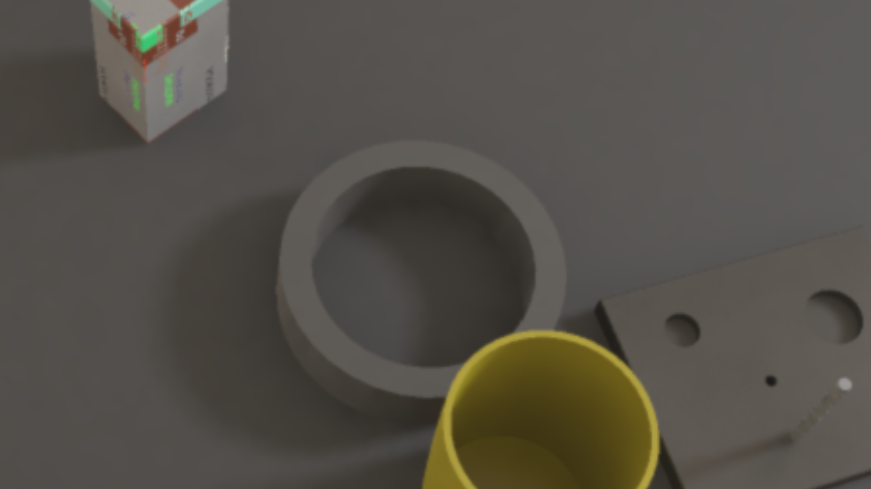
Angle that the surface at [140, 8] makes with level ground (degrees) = 0
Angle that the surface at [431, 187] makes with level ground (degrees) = 90
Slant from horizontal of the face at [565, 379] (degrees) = 89
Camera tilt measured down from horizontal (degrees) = 61
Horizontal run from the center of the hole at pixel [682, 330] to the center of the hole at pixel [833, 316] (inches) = 2
